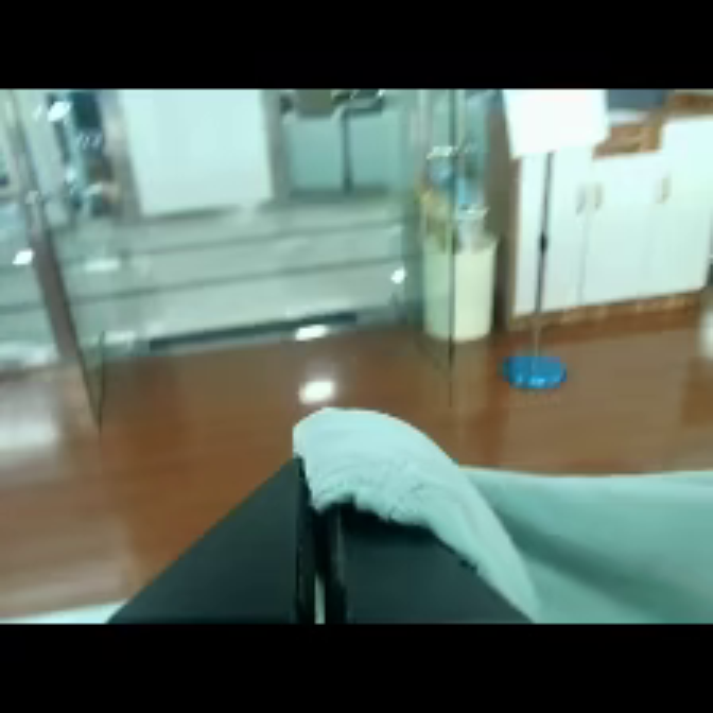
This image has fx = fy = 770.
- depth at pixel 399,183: 65.9 in.
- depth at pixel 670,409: 60.8 in.
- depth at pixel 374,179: 65.4 in.
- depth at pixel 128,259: 64.1 in.
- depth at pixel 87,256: 62.9 in.
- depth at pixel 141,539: 48.8 in.
